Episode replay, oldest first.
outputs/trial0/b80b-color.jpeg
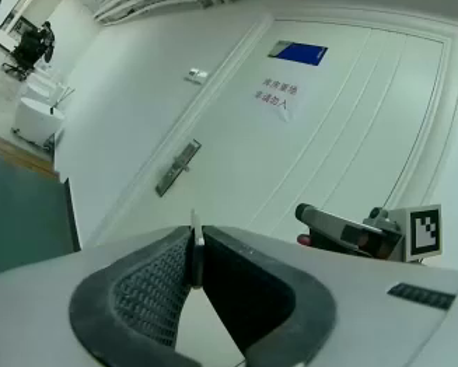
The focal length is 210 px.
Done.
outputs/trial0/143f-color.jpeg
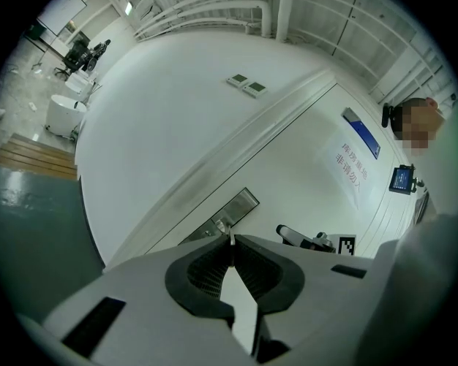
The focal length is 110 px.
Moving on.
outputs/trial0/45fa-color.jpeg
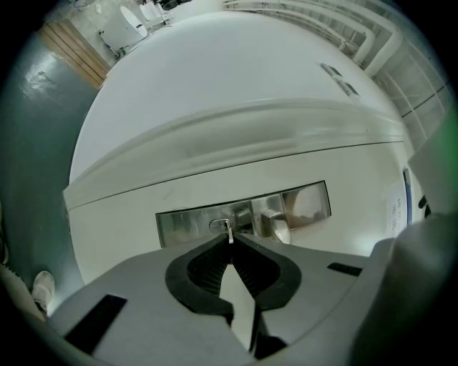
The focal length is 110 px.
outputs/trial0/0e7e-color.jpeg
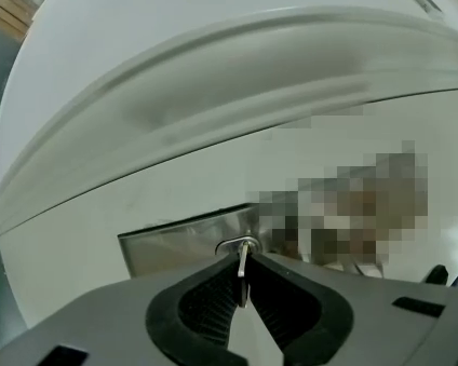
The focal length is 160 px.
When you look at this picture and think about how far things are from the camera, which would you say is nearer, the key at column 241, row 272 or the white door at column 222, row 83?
the key
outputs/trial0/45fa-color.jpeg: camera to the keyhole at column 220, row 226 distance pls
around 16.8 cm
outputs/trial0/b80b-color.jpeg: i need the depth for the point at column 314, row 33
around 87.3 cm
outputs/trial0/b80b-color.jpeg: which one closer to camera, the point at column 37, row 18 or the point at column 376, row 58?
the point at column 376, row 58
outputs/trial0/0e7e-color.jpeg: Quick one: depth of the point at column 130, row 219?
around 15.6 cm
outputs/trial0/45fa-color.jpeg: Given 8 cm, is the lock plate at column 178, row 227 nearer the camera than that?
no
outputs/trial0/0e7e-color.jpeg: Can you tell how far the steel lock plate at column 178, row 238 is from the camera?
around 14.6 cm
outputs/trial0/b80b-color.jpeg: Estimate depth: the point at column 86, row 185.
around 152.8 cm
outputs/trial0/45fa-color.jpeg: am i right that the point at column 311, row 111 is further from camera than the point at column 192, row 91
no
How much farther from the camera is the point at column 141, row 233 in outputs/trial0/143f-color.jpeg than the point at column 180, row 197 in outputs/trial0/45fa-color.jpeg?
20.1 cm
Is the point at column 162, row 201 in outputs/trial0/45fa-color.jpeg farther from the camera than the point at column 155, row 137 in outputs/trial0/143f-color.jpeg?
no
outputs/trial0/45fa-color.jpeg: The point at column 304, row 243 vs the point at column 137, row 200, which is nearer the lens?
the point at column 304, row 243
